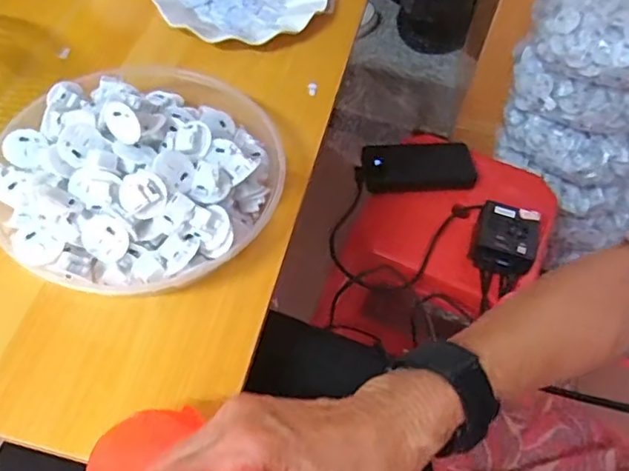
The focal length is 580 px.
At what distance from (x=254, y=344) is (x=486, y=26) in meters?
1.11

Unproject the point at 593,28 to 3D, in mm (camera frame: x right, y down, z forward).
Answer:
(348, -259, 726)

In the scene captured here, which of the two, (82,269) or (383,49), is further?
(383,49)

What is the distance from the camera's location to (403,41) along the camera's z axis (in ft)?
4.44

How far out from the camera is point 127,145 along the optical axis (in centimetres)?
44.7

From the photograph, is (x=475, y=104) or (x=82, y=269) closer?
(x=82, y=269)

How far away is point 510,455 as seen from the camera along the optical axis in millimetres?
429

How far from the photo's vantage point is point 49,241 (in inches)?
16.15

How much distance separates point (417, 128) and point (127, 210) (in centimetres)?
86.1

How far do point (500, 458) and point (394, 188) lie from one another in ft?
1.51

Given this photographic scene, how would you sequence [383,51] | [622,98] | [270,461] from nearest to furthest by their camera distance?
[270,461] < [622,98] < [383,51]

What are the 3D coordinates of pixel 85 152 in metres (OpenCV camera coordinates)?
(-0.172, -0.062, 0.437)

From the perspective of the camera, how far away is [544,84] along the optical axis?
81.7 cm

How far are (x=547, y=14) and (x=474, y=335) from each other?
2.042 ft

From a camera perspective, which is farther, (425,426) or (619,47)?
(619,47)

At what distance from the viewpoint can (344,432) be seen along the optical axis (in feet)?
0.83

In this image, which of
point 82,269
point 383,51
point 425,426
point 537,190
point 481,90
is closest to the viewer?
point 425,426

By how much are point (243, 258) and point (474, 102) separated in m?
0.73

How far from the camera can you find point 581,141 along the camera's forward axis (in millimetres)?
846

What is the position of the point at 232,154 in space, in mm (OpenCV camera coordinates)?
(-64, -63, 451)

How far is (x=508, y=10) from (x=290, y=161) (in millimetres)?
576

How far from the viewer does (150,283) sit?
416 mm

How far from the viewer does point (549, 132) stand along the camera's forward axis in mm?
855
